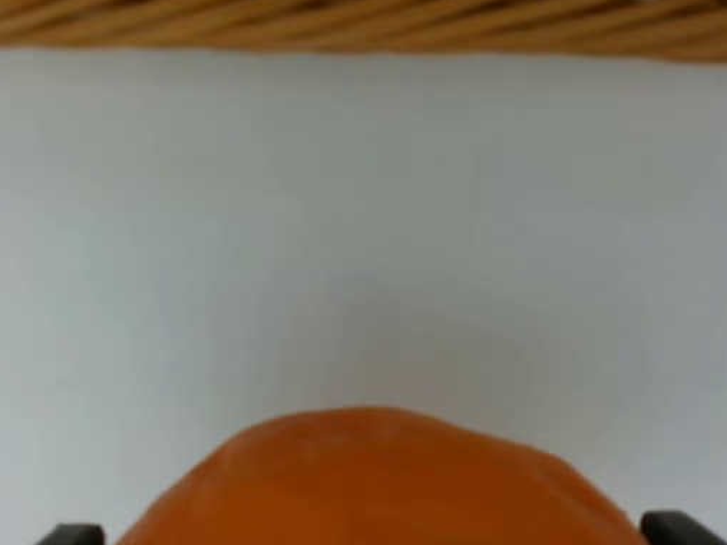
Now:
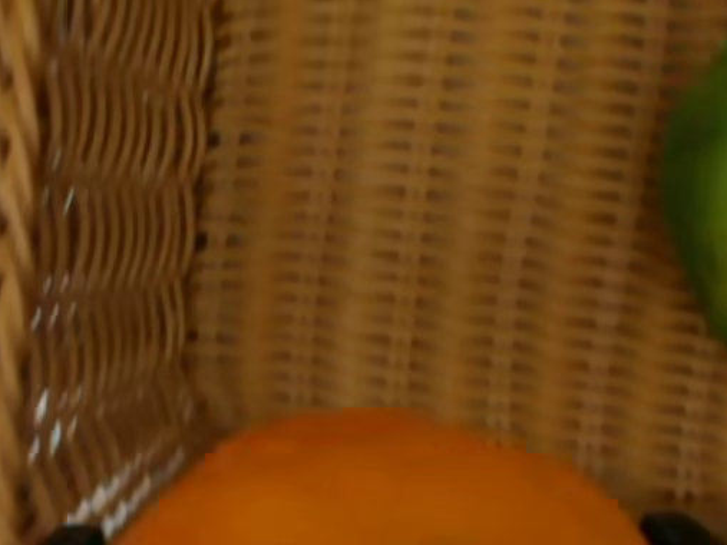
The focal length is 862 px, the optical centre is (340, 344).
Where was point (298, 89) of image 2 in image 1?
out of view
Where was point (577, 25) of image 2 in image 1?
out of view
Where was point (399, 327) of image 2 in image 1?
out of view
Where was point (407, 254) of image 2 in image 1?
out of view
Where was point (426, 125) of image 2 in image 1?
out of view
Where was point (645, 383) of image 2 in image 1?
out of view
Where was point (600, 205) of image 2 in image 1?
out of view
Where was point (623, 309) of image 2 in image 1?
out of view
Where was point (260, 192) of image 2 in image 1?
out of view
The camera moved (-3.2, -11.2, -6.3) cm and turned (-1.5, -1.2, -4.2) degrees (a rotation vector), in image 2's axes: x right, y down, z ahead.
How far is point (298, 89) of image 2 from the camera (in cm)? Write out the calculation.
In image 1: out of view, so can't triangulate
Depth ≈ 21.4 cm
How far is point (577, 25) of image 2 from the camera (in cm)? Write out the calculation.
In image 1: out of view, so can't triangulate
Depth ≈ 20.8 cm
